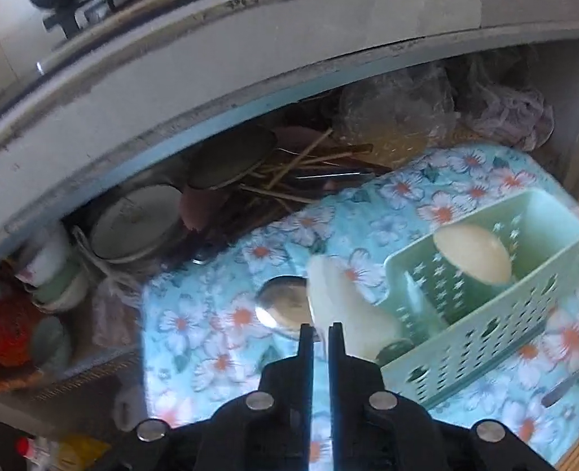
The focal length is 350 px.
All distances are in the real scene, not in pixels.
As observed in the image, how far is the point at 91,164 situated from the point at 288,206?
13.16 inches

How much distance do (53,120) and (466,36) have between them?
0.340 metres

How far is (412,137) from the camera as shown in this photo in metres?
0.526

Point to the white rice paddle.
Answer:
(340, 311)

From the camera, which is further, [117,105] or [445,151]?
[445,151]

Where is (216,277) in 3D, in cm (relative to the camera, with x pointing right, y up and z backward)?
(-8.7, -4.9, -40.6)

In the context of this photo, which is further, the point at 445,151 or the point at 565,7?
the point at 445,151

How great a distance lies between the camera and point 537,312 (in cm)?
22.5

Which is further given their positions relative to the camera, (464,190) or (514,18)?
(464,190)

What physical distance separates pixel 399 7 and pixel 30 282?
721 millimetres

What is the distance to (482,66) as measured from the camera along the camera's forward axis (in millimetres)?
544

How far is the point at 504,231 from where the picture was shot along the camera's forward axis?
225 millimetres

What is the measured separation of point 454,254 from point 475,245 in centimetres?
1.5

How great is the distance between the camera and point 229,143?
592 mm

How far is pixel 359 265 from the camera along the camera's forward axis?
0.364 meters

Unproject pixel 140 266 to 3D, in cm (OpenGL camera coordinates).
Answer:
(-25.2, -4.9, -54.7)

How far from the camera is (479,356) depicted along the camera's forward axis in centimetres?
22.8

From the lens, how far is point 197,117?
0.235 m

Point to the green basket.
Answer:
(484, 297)
